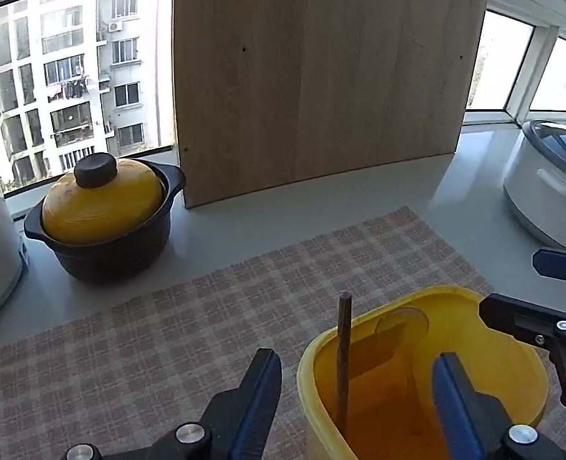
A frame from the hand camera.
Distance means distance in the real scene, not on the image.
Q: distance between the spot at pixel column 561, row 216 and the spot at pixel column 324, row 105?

Approximately 392 mm

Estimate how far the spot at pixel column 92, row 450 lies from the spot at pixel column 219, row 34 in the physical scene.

Approximately 452 mm

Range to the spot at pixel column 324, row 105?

Approximately 544 mm

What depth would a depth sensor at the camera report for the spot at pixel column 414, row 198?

Approximately 588 mm

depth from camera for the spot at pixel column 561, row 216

Approximately 458 mm

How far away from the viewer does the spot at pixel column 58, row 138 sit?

Approximately 504 mm

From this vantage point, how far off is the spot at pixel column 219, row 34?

Approximately 420 mm

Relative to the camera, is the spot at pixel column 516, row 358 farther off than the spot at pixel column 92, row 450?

Yes

